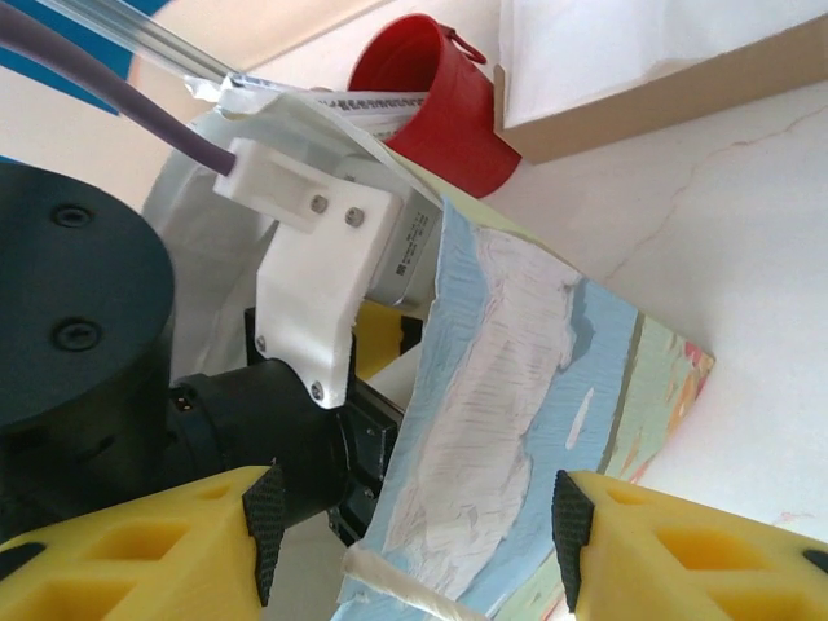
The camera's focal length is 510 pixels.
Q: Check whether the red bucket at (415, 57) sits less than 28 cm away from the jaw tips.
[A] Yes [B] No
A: [B]
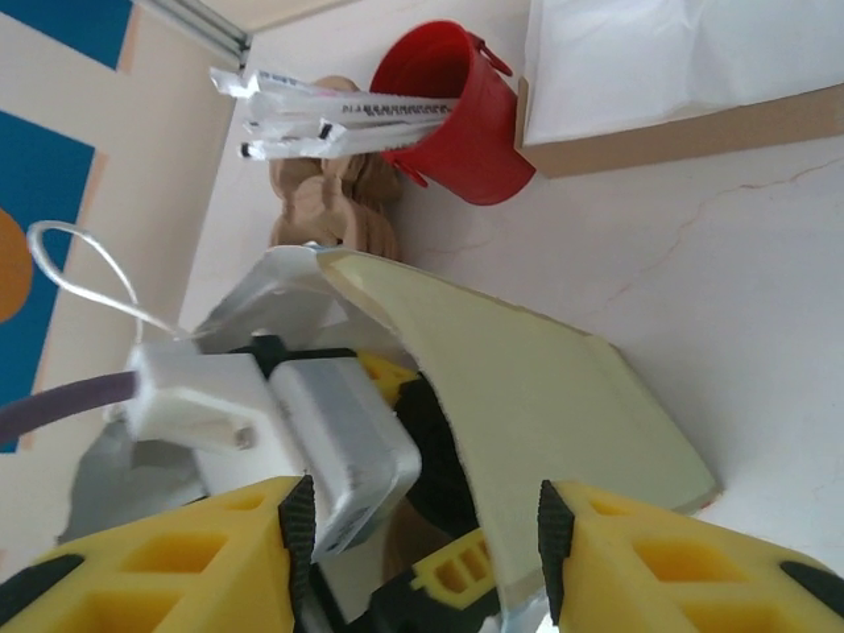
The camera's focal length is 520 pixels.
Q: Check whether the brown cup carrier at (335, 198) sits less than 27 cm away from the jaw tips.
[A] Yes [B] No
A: [B]
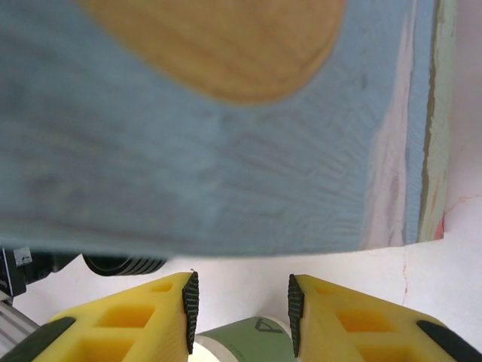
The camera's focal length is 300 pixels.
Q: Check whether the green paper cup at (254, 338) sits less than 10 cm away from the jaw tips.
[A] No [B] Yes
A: [A]
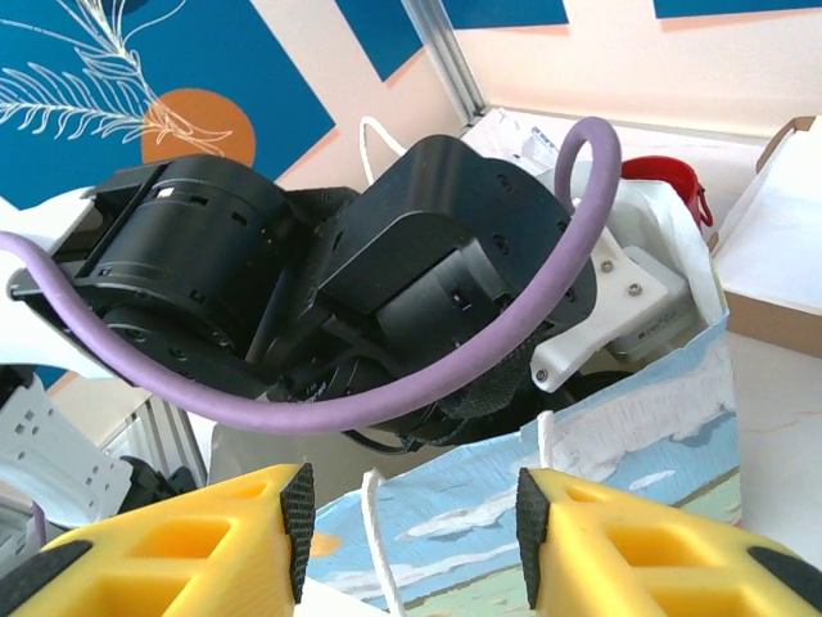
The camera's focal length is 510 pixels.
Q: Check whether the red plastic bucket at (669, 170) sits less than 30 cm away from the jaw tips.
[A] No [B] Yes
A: [A]
